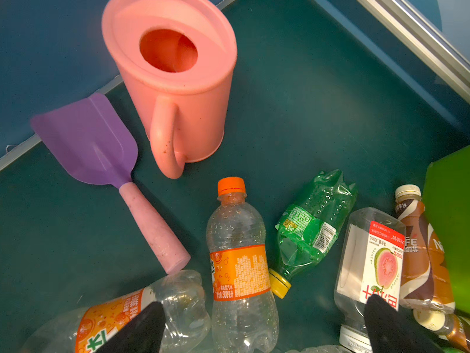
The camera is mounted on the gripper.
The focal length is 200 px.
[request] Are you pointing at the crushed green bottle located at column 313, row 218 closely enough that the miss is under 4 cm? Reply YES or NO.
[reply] NO
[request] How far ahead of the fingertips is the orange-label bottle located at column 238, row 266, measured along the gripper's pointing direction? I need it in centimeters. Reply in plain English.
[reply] 7.1 cm or so.
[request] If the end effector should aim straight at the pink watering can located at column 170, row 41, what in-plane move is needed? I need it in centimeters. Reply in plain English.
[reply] Adjust 7.2 cm left and 12.1 cm up.
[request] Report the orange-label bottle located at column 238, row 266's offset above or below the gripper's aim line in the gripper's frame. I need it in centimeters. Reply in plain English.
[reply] The TCP, moving up or down in the gripper frame to center on the orange-label bottle located at column 238, row 266, needs to go 4.4 cm down.
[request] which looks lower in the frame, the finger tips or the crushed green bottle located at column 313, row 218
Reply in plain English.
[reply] The finger tips are lower in the frame.
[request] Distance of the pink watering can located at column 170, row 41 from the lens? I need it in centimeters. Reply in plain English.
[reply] The camera is 16.1 cm from the pink watering can located at column 170, row 41.
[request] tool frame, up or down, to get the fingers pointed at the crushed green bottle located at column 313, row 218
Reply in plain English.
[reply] For pointing at the crushed green bottle located at column 313, row 218, the required vertical shift in the gripper's frame is down.
